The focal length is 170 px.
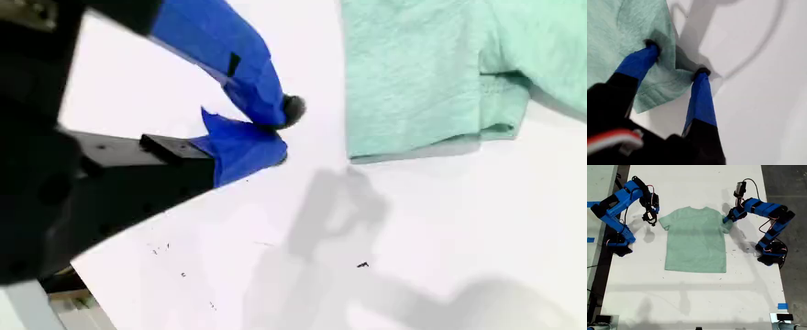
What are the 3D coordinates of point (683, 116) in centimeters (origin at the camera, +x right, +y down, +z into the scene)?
(-1.6, 4.4, 21.7)

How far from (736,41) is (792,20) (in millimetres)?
46

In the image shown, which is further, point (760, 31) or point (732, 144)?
point (732, 144)

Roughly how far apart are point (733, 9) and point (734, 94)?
0.280 ft

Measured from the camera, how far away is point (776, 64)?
159mm

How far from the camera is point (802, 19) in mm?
138

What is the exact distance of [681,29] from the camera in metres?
0.161

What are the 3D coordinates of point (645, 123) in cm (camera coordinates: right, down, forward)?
(-7.1, 5.7, 23.9)

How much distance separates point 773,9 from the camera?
0.453 feet

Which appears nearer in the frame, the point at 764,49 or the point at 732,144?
the point at 764,49

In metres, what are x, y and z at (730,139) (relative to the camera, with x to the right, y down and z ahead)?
(0.044, 0.072, 0.214)

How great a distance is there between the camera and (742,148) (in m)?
0.218

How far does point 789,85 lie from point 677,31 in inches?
4.80

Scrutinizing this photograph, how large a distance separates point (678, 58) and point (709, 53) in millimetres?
34

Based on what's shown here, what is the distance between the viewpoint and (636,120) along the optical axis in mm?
240

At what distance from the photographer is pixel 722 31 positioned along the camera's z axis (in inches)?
6.07

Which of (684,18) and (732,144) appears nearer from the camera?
(684,18)

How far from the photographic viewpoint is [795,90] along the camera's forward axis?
0.547 ft

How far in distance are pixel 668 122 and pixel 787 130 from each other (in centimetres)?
14.5

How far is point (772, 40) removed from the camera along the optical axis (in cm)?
14.9
